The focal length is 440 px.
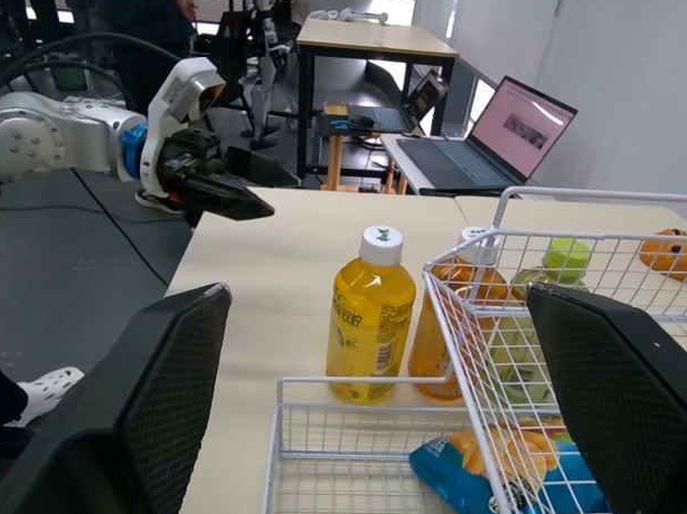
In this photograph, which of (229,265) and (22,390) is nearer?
(229,265)

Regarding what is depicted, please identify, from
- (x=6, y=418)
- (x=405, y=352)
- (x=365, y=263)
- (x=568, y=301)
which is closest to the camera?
(x=568, y=301)

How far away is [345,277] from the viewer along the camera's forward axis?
0.327m

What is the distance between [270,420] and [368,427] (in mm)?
80

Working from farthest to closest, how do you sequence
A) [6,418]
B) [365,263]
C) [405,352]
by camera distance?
[6,418] → [405,352] → [365,263]

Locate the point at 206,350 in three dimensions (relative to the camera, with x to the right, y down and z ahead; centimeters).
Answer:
(-2.6, 1.8, 8.5)

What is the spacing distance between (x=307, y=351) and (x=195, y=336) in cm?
34.9

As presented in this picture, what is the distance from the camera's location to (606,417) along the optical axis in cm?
7.3

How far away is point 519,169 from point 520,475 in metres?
0.951

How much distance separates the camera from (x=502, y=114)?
1159mm

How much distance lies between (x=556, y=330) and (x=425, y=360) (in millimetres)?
287

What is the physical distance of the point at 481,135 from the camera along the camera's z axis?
1211 millimetres

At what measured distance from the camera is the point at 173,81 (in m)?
0.316

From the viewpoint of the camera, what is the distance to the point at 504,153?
3.662 feet

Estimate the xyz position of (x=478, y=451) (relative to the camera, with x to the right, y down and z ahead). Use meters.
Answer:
(0.080, 0.117, 0.258)

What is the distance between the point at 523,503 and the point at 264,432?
19.9cm

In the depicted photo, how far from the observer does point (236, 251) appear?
21.44 inches

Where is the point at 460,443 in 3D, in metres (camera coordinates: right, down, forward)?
(0.077, 0.123, 0.286)

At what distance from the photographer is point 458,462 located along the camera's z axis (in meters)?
0.270

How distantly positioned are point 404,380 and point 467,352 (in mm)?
105

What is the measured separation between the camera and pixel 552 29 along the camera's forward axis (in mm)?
1221

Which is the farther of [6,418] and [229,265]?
[6,418]
